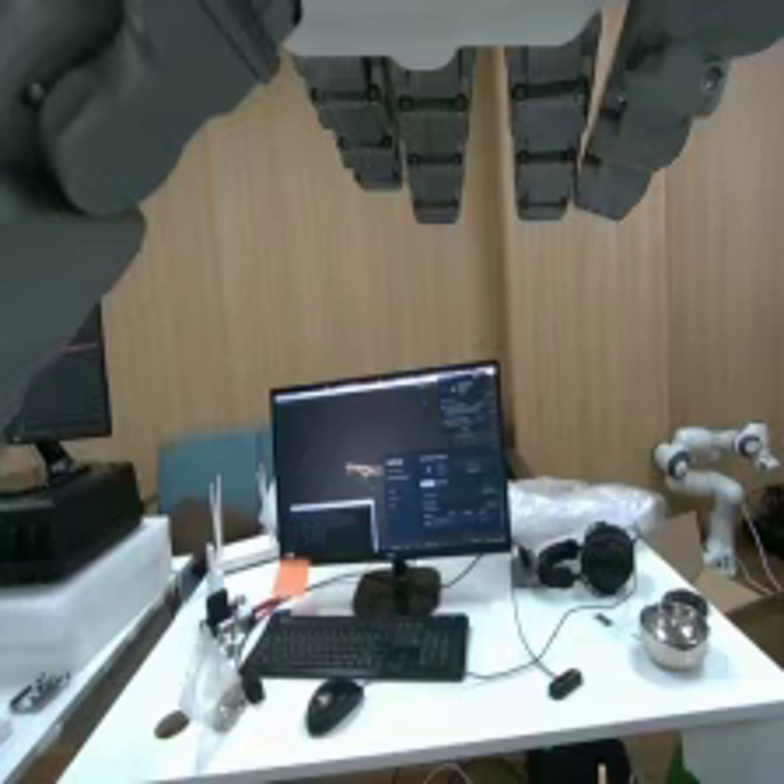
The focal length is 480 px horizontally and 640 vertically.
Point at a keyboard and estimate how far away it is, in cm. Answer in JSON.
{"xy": [358, 645], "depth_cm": 97.5}
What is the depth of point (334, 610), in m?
1.12
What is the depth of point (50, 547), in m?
1.03
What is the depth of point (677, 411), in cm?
287.9
